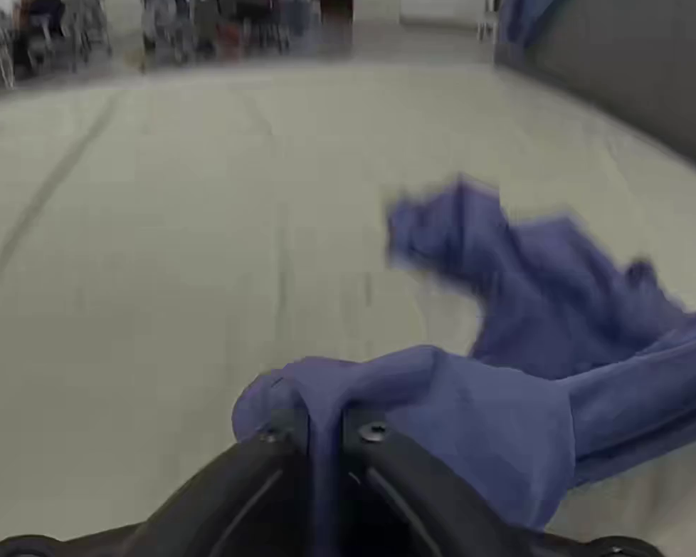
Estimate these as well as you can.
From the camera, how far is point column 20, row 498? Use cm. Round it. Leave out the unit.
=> 19
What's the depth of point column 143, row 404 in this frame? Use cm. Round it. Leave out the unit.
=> 26
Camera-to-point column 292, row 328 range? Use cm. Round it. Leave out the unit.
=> 33
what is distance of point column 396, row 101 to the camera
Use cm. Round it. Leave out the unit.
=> 82
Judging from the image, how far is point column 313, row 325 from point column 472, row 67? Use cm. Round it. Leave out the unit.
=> 123
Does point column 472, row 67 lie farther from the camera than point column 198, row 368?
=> Yes
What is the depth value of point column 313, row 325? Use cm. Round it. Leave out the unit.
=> 33
